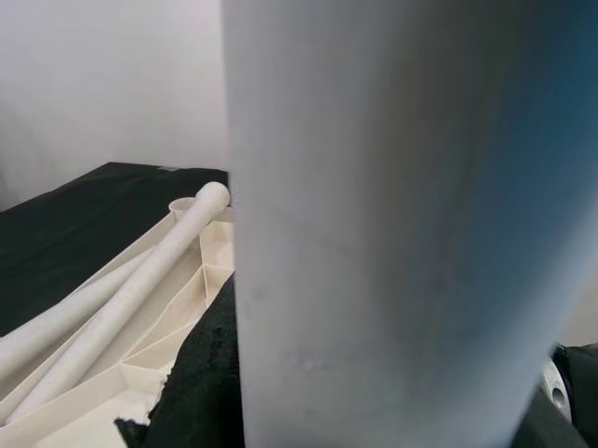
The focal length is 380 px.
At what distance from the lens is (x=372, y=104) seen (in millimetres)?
47

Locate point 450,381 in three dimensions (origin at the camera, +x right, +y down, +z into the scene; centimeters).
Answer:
(2.4, 2.6, 6.1)

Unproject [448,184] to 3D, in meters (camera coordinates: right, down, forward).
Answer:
(0.018, -0.005, 0.048)

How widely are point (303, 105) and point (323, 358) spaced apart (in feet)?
0.129

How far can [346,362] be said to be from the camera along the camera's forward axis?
0.060m

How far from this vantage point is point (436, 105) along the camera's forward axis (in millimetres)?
44

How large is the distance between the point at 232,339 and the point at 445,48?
60mm

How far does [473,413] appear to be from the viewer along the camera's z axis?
0.209ft

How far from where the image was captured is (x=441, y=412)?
0.205 ft

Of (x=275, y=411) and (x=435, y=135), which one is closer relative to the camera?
(x=435, y=135)

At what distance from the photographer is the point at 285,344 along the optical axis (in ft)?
0.208

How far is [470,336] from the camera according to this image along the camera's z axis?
5.8 centimetres

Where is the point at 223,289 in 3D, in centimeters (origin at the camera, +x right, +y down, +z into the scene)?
(-1.8, 1.5, 8.4)

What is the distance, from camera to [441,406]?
0.204 ft

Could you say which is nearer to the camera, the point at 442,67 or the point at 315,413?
the point at 442,67

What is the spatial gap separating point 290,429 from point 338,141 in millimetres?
52

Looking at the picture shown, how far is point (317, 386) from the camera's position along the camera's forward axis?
63mm

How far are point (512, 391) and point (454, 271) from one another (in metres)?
0.031

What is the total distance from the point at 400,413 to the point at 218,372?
32 mm

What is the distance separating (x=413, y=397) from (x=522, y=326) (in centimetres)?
2.1
